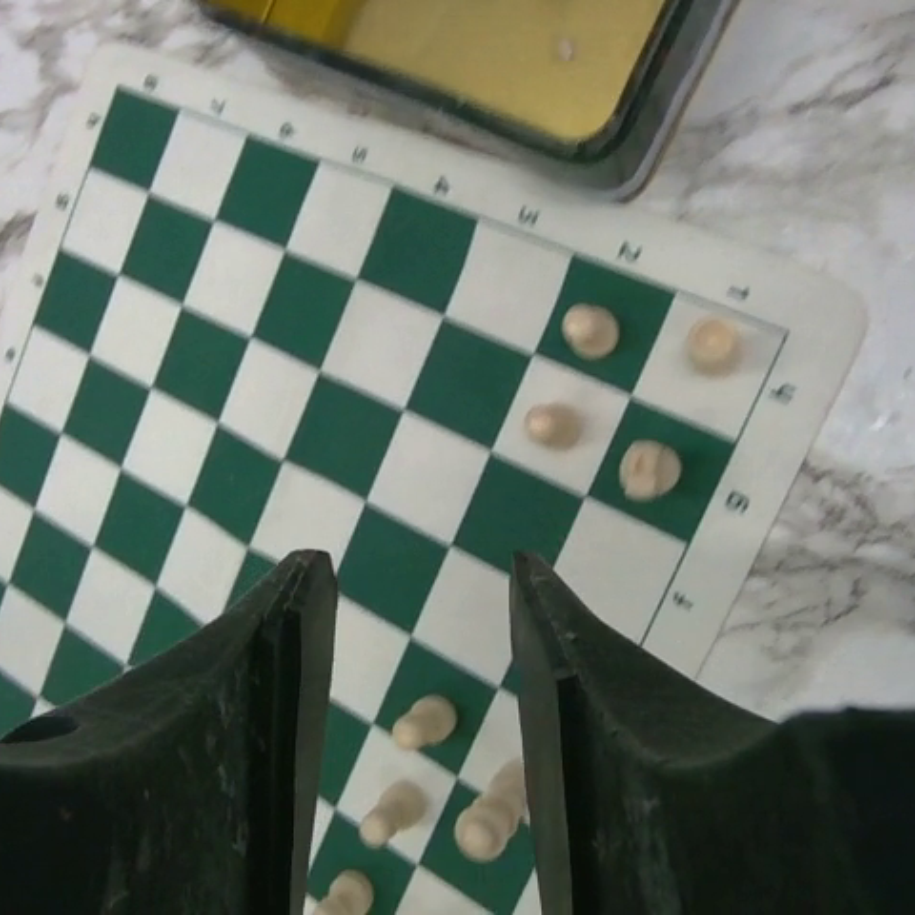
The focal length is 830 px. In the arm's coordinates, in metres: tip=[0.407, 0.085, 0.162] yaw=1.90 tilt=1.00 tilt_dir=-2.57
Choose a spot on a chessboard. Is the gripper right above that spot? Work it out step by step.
Chessboard: pixel (311, 304)
Going straight down, the gripper lands at: (583, 548)
Offset right in the picture: about -0.101 m
Offset up in the picture: about 0.094 m
Picture right, in the arm's axes = (cos(yaw), sin(yaw)) = (cos(1.90), sin(1.90)) = (-0.323, 0.946)
Picture up, in the arm's axes = (-sin(yaw), cos(yaw)) = (-0.946, -0.323)
Move = offset right * picture right + offset up * picture up = -0.101 * (-0.323, 0.946) + 0.094 * (-0.946, -0.323) = (-0.056, -0.126) m
New position = tip + move = (0.407, 0.085) + (-0.056, -0.126) = (0.351, -0.041) m
Distance to move = sqrt((-0.056)^2 + (-0.126)^2) = 0.138 m
Lined up (within 0.02 m)? 0.138 >= 0.02, so no
